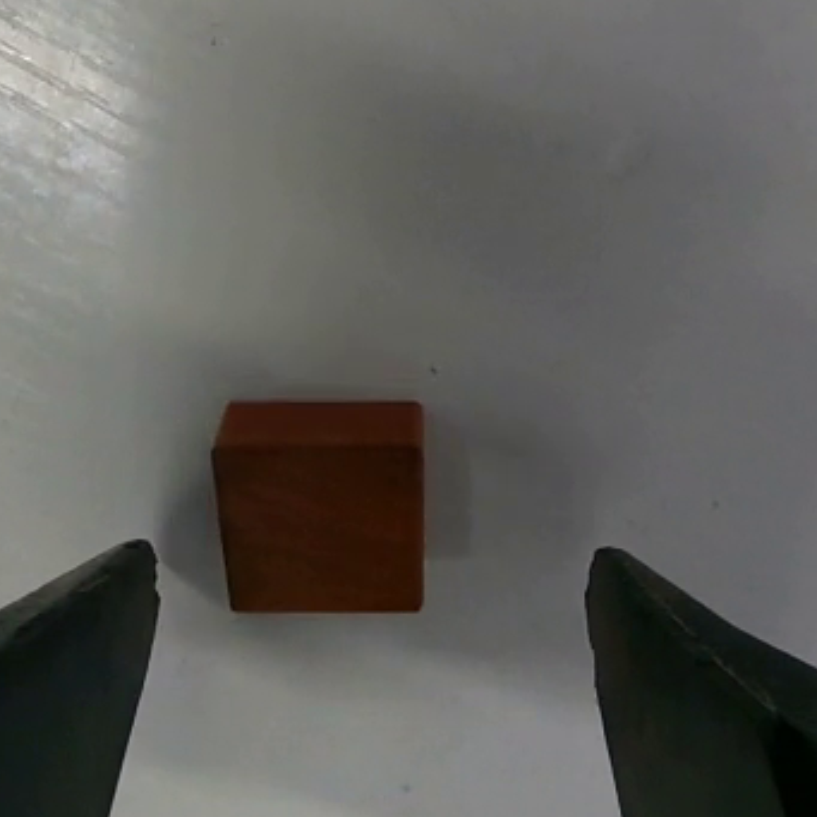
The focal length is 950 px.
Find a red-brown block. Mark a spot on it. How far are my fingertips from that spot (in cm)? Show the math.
Where the fingertips would meet: pixel (369, 570), depth ≈ 14.9 cm
Red-brown block: pixel (322, 506), depth ≈ 13.5 cm
Forward = object depth - fingertip depth = 13.5 - 14.9 = -1.4 cm
Right of the fingertips ≈ -0.6 cm
Down from the fingertips ≈ -1.1 cm
Distance = sqrt(forward^2 + right^2 + down^2) = sqrt((-1.4)^2 + (-0.6)^2 + (-1.1)^2) = 1.9 cm
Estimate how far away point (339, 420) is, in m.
0.137
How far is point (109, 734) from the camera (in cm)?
13.0
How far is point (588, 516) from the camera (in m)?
0.153
